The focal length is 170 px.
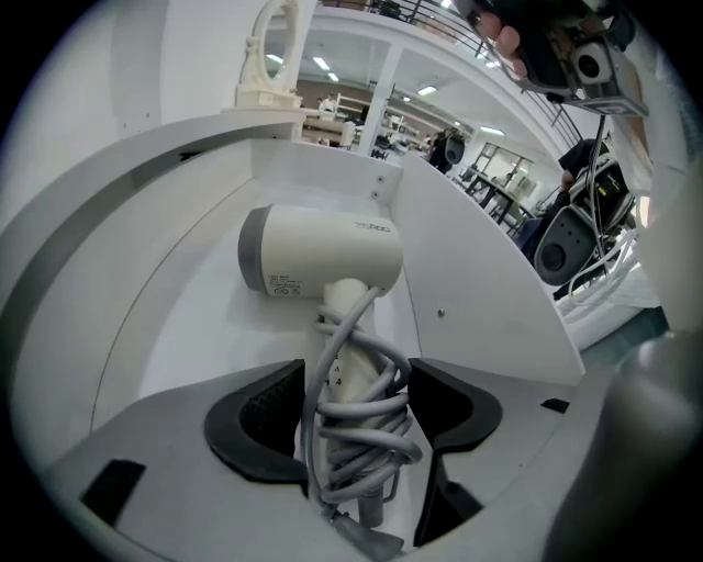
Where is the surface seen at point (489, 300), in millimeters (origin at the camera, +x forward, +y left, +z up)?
(86, -82, -12)

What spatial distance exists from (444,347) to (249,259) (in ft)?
0.507

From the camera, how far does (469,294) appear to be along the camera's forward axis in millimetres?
102

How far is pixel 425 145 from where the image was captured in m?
2.873

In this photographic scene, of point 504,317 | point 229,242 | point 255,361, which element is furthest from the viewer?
point 229,242

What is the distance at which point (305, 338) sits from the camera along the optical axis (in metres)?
0.126

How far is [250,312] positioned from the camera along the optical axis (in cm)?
12.5

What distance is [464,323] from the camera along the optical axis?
10.2cm

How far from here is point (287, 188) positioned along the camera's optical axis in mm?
274

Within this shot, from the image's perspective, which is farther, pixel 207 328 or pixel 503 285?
pixel 207 328

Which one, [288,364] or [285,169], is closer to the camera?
[288,364]

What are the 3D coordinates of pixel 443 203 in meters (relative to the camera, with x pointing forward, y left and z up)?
(0.146, -0.087, 0.076)

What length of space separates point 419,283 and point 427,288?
0.059 ft

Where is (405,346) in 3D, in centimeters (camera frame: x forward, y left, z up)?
(14.4, -4.6, -6.1)

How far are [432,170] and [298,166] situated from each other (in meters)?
0.234

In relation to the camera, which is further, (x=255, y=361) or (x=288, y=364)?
(x=255, y=361)

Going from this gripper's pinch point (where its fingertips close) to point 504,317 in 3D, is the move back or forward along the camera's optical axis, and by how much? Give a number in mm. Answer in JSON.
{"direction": "back", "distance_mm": 37}

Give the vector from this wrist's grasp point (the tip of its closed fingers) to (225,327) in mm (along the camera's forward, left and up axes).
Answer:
(1, 111, 15)

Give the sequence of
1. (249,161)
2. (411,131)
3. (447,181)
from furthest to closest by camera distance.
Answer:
(411,131), (249,161), (447,181)

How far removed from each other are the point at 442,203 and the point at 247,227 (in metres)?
0.172

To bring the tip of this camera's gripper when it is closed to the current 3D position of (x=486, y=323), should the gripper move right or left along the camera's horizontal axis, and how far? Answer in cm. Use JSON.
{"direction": "right", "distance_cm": 7.1}

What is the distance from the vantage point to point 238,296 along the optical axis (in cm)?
12.9

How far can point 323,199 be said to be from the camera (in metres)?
0.277

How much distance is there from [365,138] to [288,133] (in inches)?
139.68

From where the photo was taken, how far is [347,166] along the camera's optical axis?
0.886 ft

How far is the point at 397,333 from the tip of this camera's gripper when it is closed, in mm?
51

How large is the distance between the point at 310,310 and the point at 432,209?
16.3 centimetres
